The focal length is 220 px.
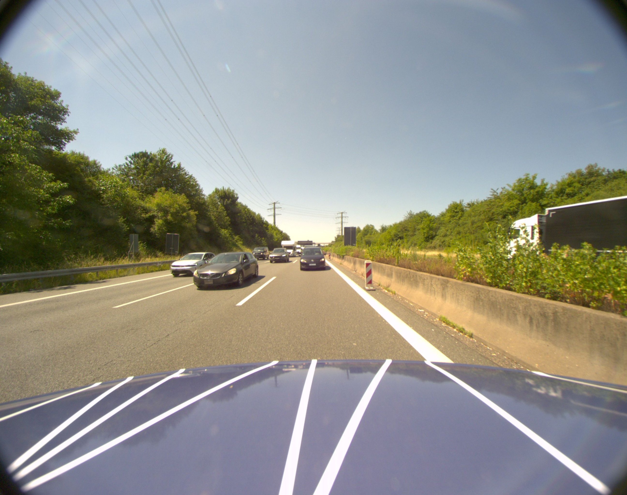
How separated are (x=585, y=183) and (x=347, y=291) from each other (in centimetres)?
4519

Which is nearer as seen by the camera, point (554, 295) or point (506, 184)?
point (554, 295)

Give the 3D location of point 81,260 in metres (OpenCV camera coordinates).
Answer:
(-16.35, 0.73, 15.47)

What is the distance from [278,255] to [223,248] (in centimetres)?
2186

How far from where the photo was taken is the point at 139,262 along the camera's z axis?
1970cm

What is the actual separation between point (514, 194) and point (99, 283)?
151 ft

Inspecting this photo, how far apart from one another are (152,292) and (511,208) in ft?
136

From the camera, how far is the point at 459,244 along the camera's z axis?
36396 millimetres

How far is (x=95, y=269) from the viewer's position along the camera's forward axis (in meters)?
13.0

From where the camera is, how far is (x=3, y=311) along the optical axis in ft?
21.6

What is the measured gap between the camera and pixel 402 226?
6500 centimetres

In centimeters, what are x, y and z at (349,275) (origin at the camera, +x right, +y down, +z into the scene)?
(195, 146, 1238)

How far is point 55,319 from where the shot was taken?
5.66 m

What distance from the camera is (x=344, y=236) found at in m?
23.2

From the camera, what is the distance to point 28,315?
6.17 m

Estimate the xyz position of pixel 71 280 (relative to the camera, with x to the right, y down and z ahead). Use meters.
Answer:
(-13.06, 1.60, 11.81)

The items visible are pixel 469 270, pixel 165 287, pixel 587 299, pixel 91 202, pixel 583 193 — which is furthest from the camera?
pixel 583 193

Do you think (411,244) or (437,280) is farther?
(411,244)

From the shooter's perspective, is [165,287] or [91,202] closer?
[165,287]

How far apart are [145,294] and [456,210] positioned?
5104 cm

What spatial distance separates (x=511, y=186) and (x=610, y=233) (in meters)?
27.5

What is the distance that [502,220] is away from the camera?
1232 inches

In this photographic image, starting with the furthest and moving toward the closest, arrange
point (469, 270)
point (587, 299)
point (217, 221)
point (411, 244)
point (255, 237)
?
1. point (255, 237)
2. point (411, 244)
3. point (217, 221)
4. point (469, 270)
5. point (587, 299)
